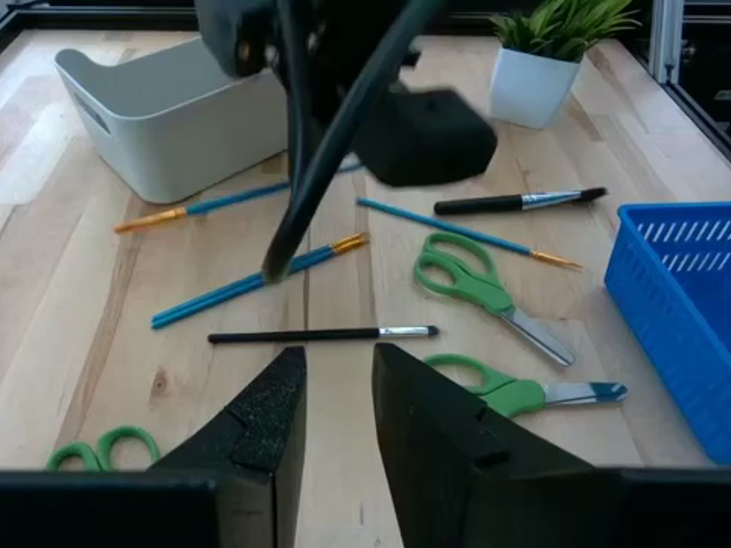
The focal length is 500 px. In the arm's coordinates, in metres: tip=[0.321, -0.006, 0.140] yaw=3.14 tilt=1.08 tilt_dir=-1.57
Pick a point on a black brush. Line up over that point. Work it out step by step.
Black brush: pixel (322, 335)
Going straight down, the gripper lands: below the picture
Error right in the picture ~ 0.006 m
Error up in the picture ~ 0.117 m
Picture right, in the arm's axes = (cos(yaw), sin(yaw)) = (cos(3.14), sin(3.14)) = (-1.000, 0.002)
Picture up, in the arm's axes = (-sin(yaw), cos(yaw)) = (-0.002, -1.000)
Move = error right * picture right + error up * picture up = 0.006 * (-1.000, 0.002) + 0.117 * (-0.002, -1.000) = (-0.006, -0.117) m
Target = tip + move = (0.321, -0.006) + (-0.006, -0.117) = (0.315, -0.123) m
Distance to move = sqrt((-0.006)**2 + (-0.117)**2) = 0.117 m
Lined up already (within 0.02 m)? 0.117 >= 0.02, so no
